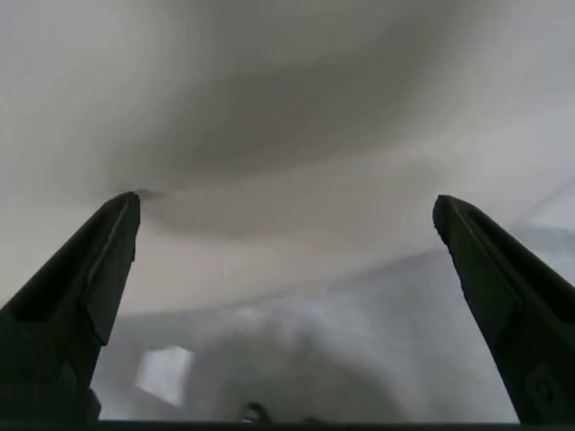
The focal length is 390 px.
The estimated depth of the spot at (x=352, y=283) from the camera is 689 mm.
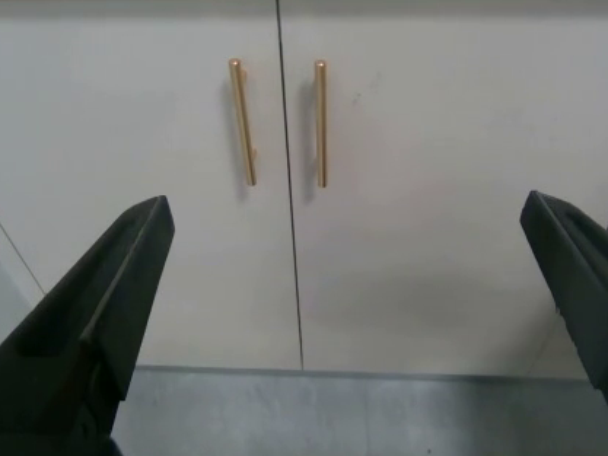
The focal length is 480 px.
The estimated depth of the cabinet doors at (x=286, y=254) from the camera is 643 mm.
